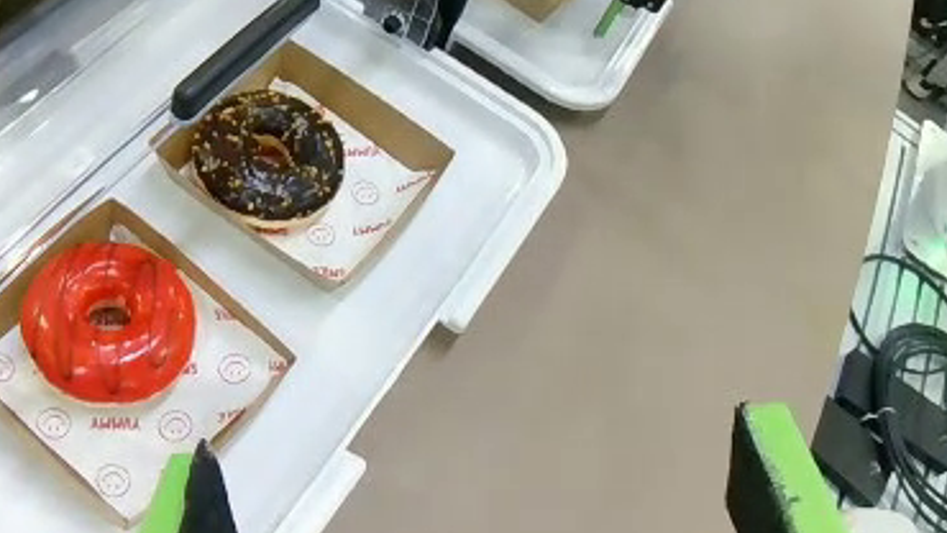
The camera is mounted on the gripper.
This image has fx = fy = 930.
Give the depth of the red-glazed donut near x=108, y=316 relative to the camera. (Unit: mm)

The red-glazed donut near x=108, y=316 lies at roughly 498 millimetres from the camera.

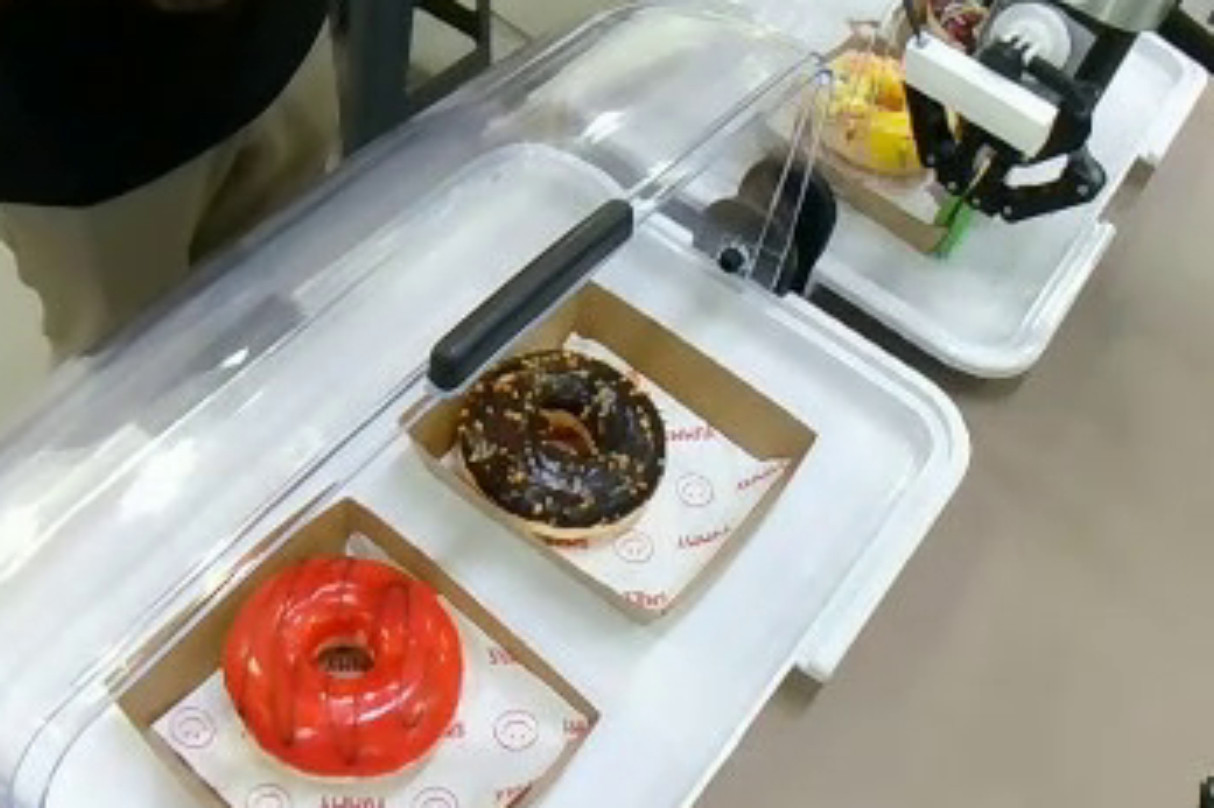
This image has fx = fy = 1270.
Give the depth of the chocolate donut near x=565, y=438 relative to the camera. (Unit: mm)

The chocolate donut near x=565, y=438 lies at roughly 591 millimetres from the camera.

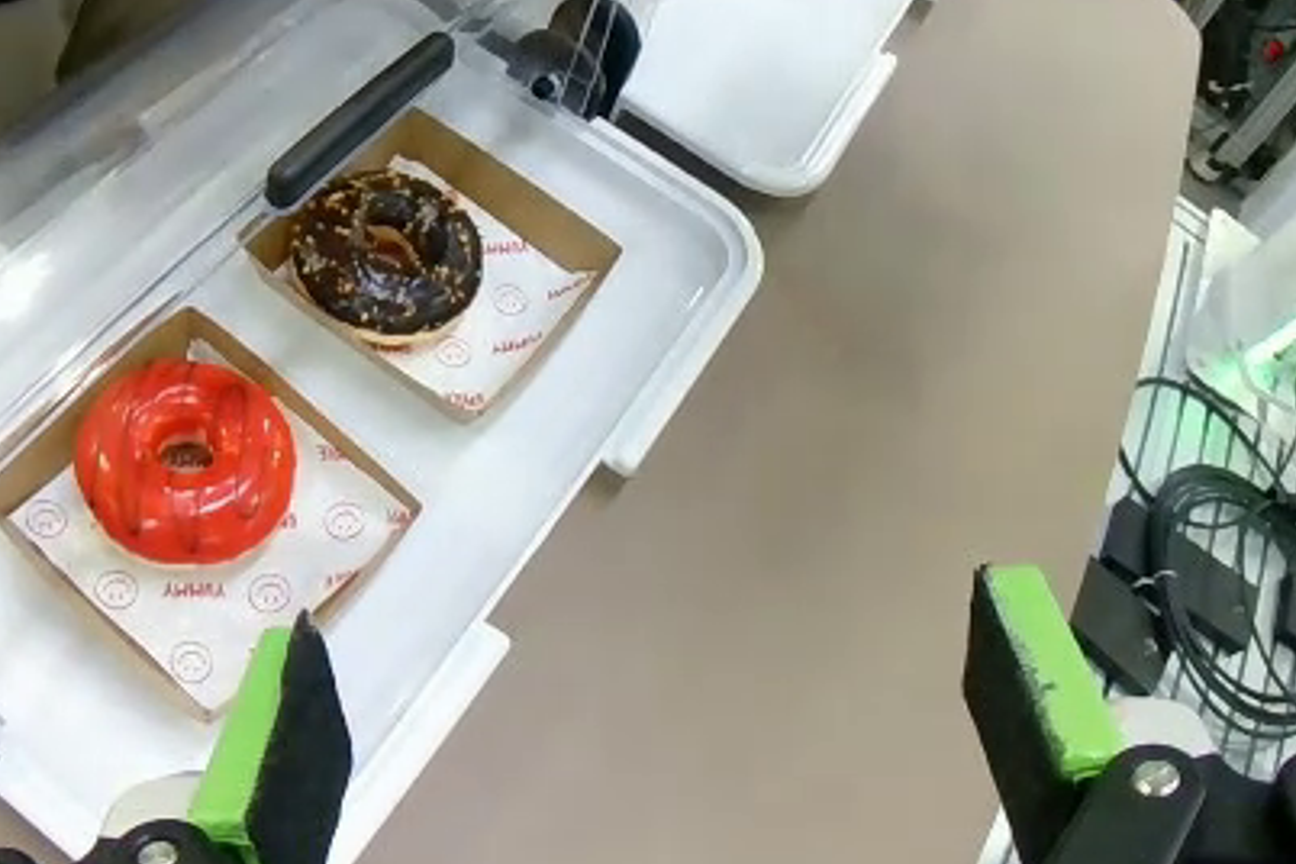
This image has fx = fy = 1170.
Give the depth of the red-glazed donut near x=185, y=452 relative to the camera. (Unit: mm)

The red-glazed donut near x=185, y=452 lies at roughly 500 millimetres from the camera.

